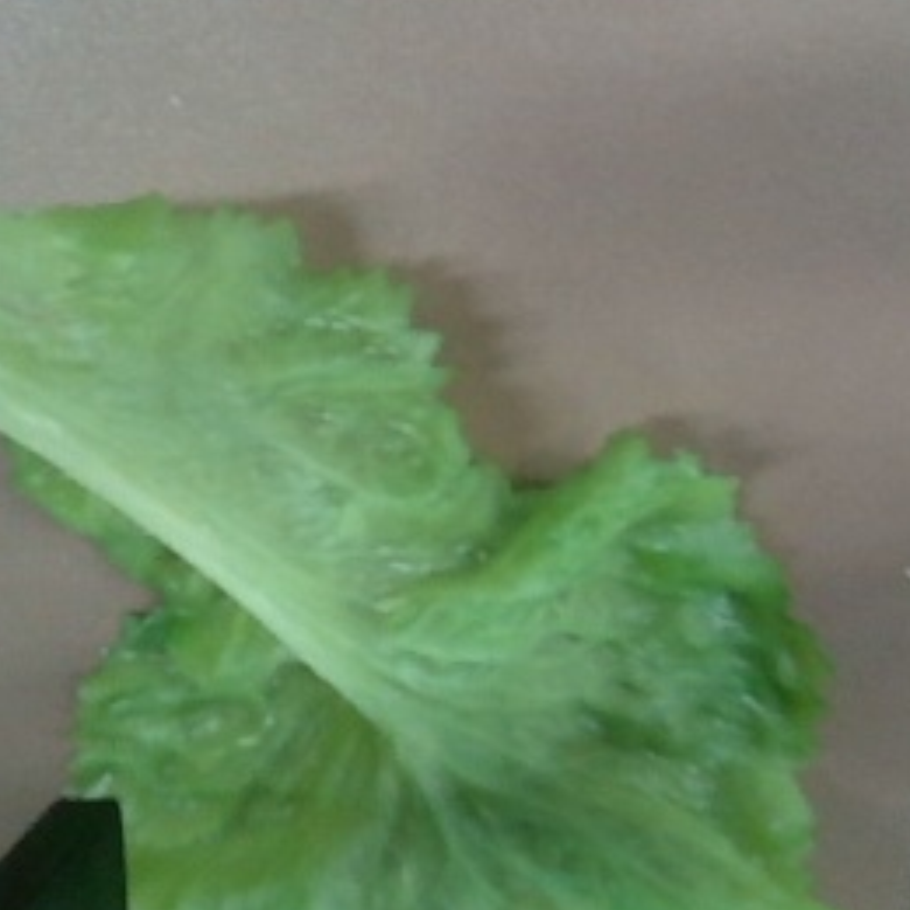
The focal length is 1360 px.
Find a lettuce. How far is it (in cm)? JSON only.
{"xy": [446, 733], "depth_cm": 18.1}
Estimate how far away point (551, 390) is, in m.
0.19
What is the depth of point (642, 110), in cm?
18.0
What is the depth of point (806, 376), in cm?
19.0
